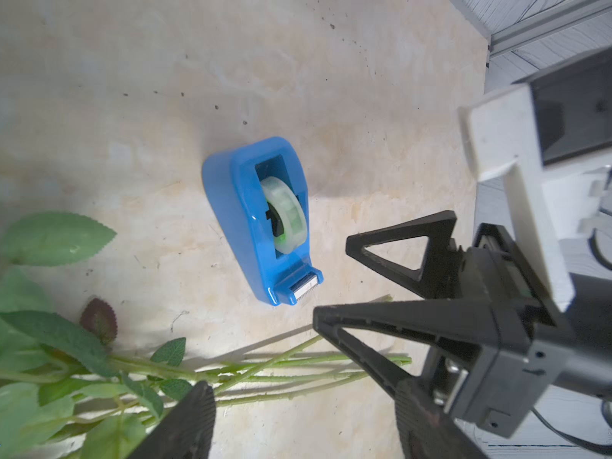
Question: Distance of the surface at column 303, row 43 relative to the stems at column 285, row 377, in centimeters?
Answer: 28.7 centimeters

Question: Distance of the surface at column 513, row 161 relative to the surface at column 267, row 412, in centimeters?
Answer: 25.8 centimeters

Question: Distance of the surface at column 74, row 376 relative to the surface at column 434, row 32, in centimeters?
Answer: 50.8 centimeters

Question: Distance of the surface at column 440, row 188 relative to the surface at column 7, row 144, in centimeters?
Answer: 47.8 centimeters

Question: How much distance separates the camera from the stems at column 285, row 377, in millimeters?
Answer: 243 millimeters

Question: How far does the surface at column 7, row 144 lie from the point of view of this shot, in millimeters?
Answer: 120 millimeters

